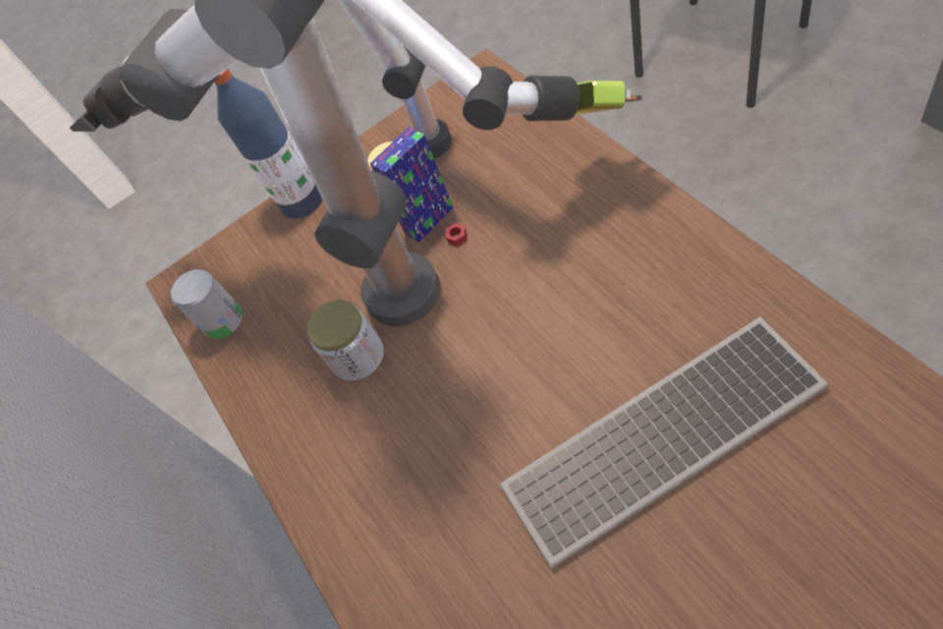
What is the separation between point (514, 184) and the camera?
1316 millimetres

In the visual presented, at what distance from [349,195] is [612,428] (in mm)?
468

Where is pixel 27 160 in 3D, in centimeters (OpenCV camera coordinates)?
(-179.2, -62.0, 304.2)

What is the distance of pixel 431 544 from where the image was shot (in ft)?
3.320

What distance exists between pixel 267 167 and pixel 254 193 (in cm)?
140.9

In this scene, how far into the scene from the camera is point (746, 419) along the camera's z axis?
98.4 centimetres

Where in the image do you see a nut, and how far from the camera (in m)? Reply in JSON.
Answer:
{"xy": [454, 231], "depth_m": 1.282}

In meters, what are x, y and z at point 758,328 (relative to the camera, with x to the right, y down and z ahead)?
(0.399, 0.020, 1.047)

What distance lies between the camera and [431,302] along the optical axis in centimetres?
120.2

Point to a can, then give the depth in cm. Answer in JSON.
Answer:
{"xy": [206, 304], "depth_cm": 121.1}

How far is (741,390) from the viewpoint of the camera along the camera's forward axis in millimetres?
1006

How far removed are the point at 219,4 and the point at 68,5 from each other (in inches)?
141.08

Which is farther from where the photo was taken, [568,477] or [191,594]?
[191,594]

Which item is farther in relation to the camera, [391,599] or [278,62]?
[391,599]

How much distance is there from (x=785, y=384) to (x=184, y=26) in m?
0.862

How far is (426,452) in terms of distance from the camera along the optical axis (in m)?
1.085

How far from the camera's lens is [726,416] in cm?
99.2

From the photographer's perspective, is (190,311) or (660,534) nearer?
(660,534)

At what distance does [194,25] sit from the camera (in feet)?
2.717
